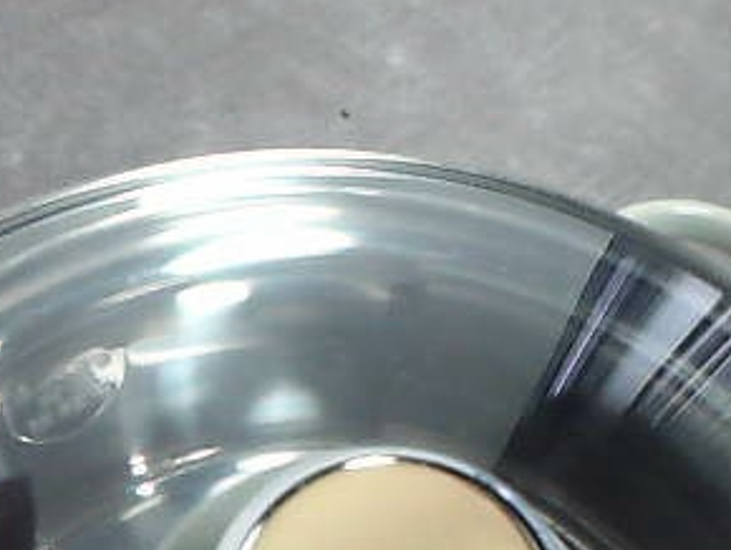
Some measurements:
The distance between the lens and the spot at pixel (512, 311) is 246 millimetres.
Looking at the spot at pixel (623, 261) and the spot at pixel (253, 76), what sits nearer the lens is the spot at pixel (623, 261).
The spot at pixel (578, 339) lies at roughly 245 millimetres from the camera.
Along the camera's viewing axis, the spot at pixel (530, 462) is 252 millimetres out.
